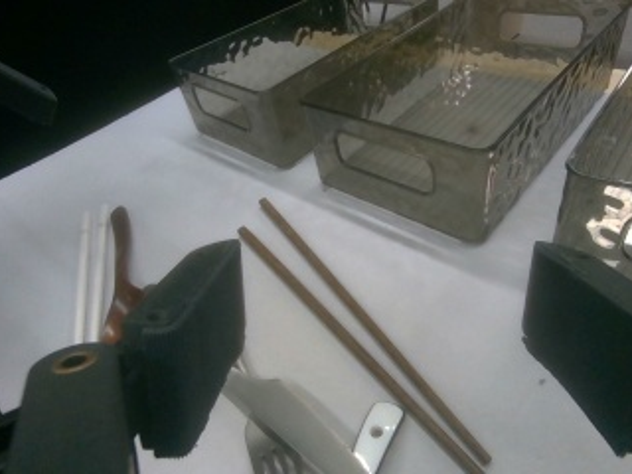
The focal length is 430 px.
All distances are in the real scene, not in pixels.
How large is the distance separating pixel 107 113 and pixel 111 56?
9.0cm

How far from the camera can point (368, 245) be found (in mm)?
306

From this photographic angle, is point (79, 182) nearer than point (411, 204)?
No

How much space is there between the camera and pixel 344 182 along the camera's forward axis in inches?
13.42

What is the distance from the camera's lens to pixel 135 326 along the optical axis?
0.220 ft

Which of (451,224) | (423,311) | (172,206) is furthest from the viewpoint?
(172,206)

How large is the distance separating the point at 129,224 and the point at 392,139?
243 millimetres

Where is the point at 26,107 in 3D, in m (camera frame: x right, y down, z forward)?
(-0.196, -0.088, 0.303)

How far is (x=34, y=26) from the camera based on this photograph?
2.067ft

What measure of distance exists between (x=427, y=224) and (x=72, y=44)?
2.087 ft

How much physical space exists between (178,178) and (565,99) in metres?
0.34

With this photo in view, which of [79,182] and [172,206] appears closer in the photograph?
[172,206]

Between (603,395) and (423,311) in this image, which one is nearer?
(603,395)

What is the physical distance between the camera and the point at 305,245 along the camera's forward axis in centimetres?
31.5

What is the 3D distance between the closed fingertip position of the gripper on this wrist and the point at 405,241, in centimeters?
19.4

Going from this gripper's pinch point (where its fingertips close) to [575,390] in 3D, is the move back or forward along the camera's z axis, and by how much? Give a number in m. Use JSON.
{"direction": "back", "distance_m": 0.033}

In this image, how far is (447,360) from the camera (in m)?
0.23

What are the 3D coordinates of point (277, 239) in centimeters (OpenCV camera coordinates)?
(-2.9, 0.2, 33.1)

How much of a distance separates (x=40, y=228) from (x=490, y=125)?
0.42 meters

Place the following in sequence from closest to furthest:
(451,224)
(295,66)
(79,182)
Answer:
(451,224)
(79,182)
(295,66)

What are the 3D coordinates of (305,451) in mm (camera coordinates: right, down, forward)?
(-5, 100, 200)

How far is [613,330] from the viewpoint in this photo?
0.222 feet

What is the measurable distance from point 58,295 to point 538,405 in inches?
13.10

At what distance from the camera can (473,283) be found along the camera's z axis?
26.3 cm

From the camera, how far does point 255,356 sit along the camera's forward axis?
259mm

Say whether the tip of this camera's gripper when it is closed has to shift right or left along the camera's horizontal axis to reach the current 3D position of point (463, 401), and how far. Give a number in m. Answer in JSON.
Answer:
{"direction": "right", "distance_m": 0.058}

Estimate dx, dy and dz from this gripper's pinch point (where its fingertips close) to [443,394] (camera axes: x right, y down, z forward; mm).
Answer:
(50, 75, 106)
